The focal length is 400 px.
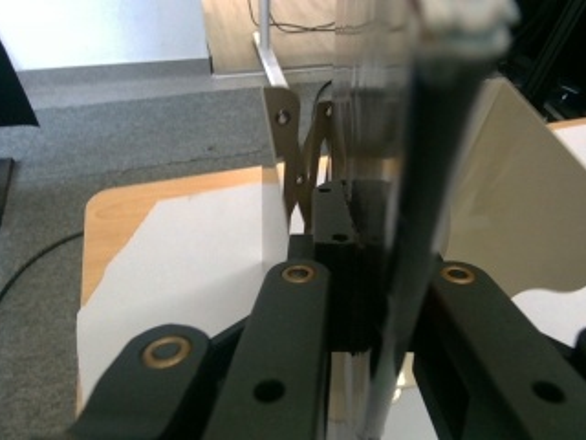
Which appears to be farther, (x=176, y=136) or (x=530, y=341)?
(x=176, y=136)

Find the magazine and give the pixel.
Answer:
(418, 184)

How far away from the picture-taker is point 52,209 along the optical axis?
4.076 feet

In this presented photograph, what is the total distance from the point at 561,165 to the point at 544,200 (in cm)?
2.3

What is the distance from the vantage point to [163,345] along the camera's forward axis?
2.55 inches

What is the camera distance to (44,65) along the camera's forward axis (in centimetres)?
153.9

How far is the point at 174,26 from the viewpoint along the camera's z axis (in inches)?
61.75

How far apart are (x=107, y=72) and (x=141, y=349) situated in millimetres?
1791

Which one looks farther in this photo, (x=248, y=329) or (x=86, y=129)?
(x=86, y=129)

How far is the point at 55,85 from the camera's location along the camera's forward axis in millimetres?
1588

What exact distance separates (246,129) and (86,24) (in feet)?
2.153

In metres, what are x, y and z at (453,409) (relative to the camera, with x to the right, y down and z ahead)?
(0.027, 0.032, 0.064)

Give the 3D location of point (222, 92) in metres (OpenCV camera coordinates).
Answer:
(-0.286, -0.526, 1.676)

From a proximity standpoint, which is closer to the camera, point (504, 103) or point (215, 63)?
point (504, 103)

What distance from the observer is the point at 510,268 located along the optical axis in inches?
10.26

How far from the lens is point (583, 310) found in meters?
0.330

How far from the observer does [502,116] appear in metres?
0.254

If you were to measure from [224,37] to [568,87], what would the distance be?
1.604 meters
